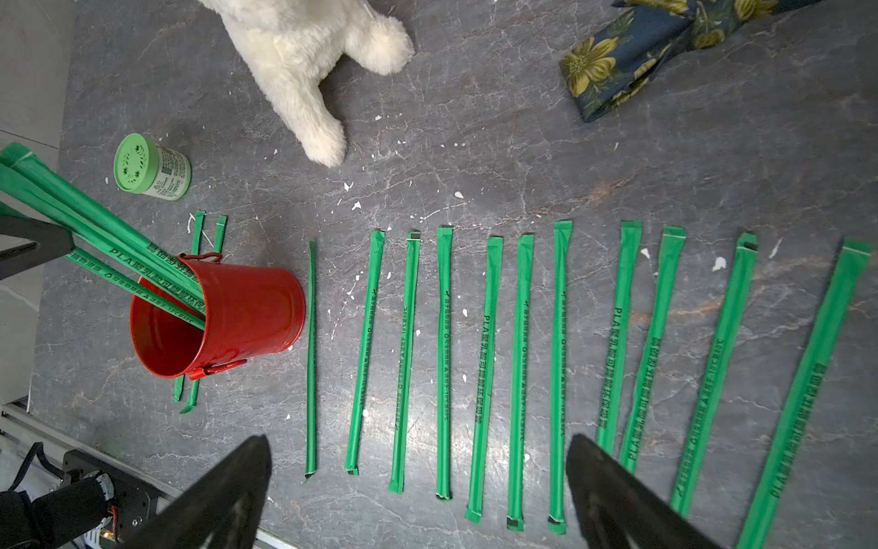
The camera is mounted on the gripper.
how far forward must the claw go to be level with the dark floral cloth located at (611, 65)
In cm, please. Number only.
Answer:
22.0
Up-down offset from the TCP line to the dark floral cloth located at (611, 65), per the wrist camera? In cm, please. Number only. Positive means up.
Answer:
11.7
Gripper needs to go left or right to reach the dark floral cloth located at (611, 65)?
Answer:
right
